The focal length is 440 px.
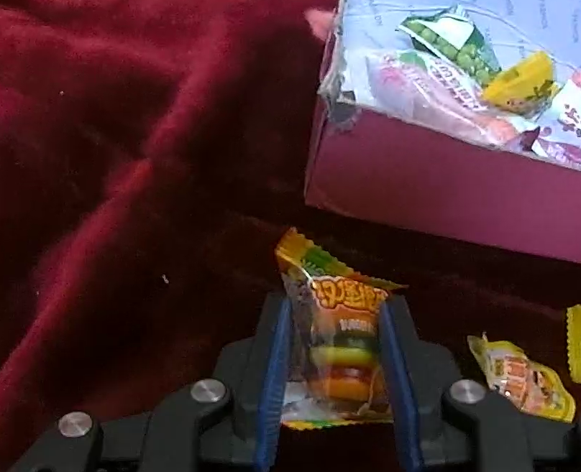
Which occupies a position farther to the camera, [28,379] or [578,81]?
[578,81]

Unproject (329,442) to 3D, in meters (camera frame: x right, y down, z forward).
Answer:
(0.010, 0.059, 0.115)

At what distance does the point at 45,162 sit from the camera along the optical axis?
13.0cm

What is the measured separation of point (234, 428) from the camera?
2.96 inches

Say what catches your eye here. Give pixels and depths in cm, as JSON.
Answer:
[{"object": "red blanket", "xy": [26, 77], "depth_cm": 13.8}, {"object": "burger candy", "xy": [342, 350], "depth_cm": 11.5}]

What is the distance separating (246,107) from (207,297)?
0.258ft

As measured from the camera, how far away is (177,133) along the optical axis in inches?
5.71

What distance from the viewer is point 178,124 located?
147 mm

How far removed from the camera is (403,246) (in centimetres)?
15.2

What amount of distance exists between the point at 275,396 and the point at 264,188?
0.086 metres

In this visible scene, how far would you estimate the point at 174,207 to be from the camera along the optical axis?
0.452 feet

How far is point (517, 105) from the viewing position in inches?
6.06

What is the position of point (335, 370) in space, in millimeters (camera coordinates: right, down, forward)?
(12, 36, 115)

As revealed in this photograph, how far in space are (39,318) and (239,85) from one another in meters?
0.115

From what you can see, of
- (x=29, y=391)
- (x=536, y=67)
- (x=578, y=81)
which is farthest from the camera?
(x=578, y=81)

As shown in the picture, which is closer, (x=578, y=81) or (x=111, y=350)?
(x=111, y=350)

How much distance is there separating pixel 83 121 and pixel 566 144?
19.9cm

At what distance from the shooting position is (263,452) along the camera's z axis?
72 millimetres
